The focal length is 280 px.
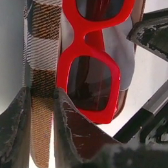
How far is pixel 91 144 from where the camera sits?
77 mm

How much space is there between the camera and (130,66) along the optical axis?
0.681 feet

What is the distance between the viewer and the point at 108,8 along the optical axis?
0.166 meters

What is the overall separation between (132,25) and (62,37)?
5.6 cm

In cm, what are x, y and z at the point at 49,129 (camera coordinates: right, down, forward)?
(-1.9, 2.4, 15.2)

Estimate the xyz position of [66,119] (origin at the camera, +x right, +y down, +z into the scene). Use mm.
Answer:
(-6, 12, 97)

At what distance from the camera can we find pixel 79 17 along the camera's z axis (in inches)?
6.46

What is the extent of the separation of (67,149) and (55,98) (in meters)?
0.060

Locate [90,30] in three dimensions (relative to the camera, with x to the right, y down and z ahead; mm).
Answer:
(3, -33, 170)

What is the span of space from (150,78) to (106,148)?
35.7cm

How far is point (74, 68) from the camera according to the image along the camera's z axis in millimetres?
185

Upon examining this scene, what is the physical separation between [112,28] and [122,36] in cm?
1.2

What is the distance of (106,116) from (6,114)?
116 mm

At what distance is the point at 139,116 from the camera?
1.360ft

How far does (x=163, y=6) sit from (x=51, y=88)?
0.229m

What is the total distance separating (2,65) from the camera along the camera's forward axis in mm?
180

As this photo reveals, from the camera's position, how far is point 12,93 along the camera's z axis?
199mm

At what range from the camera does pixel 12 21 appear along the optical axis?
0.557ft
